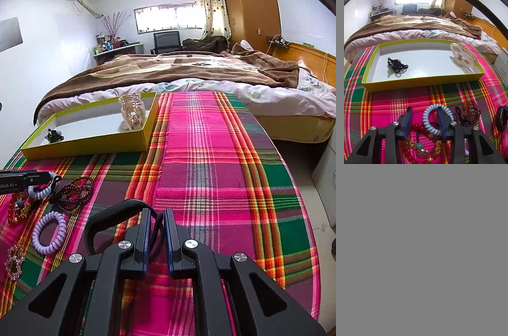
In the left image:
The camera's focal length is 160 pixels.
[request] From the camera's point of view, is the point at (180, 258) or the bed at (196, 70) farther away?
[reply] Probably the bed at (196, 70).
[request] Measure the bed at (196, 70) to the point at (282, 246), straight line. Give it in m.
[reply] Close to 0.926 m.
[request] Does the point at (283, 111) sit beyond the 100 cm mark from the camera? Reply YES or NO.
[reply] NO.
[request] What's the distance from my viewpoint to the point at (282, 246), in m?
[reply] Maybe 0.105 m.
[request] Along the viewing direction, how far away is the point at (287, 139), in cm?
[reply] The camera is 63.8 cm from the point at (287, 139).
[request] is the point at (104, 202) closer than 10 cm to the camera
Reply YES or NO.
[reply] NO.
